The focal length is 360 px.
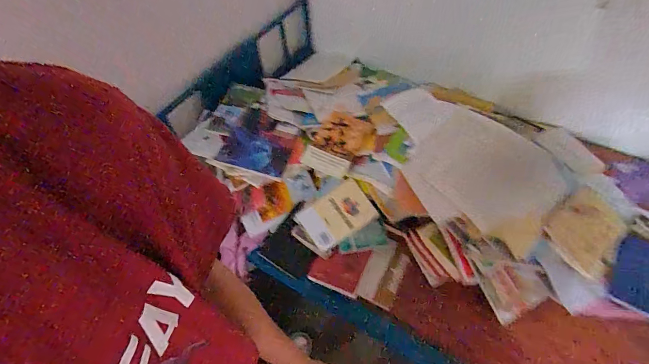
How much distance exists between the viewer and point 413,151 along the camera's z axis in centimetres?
97.3

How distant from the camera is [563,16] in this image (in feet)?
2.793

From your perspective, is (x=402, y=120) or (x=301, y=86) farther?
(x=301, y=86)

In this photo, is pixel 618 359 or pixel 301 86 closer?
pixel 618 359

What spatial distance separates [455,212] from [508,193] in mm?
133

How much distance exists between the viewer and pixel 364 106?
1.117 m

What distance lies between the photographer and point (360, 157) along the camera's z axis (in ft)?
3.403

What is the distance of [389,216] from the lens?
40.49 inches

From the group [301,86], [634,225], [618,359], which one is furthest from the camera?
[301,86]

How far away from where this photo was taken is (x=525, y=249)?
2.905ft

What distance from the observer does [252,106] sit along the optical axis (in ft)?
3.768

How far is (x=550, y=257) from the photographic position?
2.945ft

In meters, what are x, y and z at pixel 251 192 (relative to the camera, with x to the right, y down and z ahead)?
(-0.220, 0.032, 1.085)

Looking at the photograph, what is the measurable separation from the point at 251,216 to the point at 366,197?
13.85 inches

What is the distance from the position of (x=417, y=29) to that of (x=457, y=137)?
40.8cm

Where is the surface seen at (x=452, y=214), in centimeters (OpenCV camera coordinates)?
(33.6, 8.4, 93.7)

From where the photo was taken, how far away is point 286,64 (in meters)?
1.598

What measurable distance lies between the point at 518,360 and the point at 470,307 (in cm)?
14.9

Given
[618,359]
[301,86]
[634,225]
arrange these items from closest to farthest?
[618,359] → [634,225] → [301,86]

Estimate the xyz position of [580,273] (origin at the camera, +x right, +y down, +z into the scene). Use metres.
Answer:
(0.644, 0.230, 0.898)

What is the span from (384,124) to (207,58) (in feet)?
1.840

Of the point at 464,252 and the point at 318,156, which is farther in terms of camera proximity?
the point at 318,156

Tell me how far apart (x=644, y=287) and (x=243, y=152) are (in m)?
1.099
